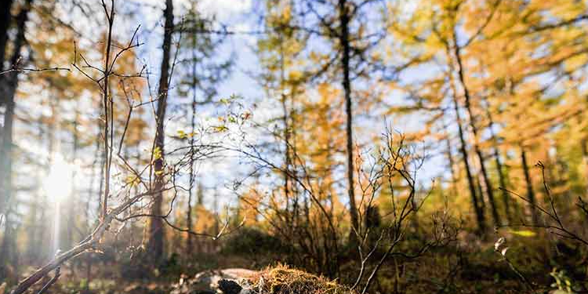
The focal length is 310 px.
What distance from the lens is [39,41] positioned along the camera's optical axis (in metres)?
9.11

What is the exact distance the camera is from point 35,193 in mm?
17559

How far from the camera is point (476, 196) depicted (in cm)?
1007

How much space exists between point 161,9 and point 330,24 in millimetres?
4255

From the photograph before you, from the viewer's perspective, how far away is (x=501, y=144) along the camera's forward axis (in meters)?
9.24

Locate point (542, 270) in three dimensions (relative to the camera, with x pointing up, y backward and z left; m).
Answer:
(-2.36, -5.79, -4.74)

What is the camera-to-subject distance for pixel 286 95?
9957 millimetres

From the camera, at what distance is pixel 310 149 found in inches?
415

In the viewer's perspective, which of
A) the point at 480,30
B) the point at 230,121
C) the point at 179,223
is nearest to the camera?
the point at 230,121

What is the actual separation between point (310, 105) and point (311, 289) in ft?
26.9

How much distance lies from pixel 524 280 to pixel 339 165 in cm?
618

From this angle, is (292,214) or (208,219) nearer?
(292,214)

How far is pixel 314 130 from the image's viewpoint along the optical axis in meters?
10.5

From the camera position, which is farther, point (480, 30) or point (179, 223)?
point (179, 223)

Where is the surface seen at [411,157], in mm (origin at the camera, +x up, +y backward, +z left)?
(-113, -3241, -1229)

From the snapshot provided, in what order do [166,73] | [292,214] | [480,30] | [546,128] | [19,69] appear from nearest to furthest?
[19,69], [292,214], [166,73], [546,128], [480,30]

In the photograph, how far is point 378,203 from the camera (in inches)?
167

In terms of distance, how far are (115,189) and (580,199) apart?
150 inches

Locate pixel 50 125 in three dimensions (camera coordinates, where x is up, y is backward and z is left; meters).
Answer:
(0.90, -13.22, 10.28)

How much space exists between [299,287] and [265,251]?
445 centimetres

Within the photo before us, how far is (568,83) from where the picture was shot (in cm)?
842

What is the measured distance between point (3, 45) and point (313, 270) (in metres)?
6.89
